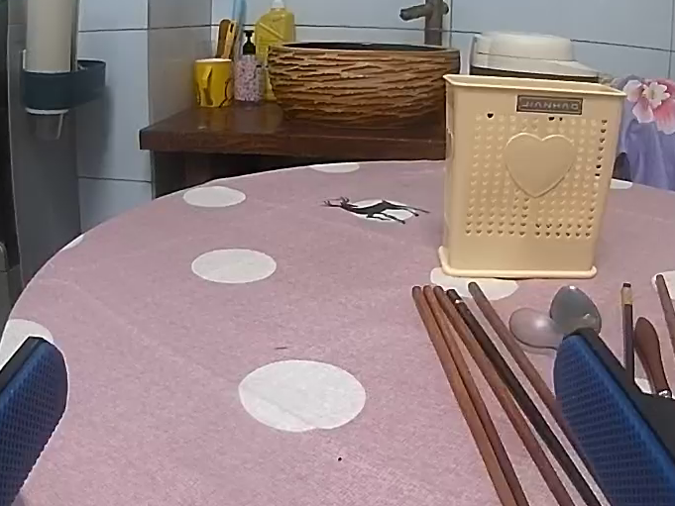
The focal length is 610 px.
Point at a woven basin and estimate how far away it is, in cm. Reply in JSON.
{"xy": [349, 83], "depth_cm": 106.2}
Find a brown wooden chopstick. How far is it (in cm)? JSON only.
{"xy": [465, 324], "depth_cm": 39.1}
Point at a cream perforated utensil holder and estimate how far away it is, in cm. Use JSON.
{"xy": [531, 150], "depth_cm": 44.5}
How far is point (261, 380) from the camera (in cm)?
33.3
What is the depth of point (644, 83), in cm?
100.9
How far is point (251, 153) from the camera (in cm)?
111.6
